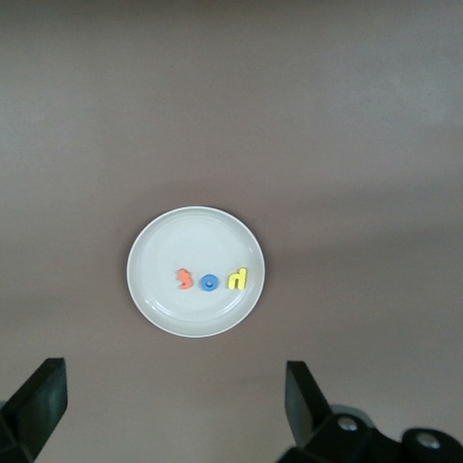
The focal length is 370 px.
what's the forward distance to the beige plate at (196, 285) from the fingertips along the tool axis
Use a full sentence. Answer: Moving straight along its axis, the tool tip reaches the level of the beige plate after 393 mm.
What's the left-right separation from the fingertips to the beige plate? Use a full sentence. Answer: With respect to the gripper tips, the lateral displacement of the beige plate is 3 mm right.
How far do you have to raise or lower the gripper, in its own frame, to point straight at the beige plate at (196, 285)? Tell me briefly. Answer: You'd move 64 mm down.
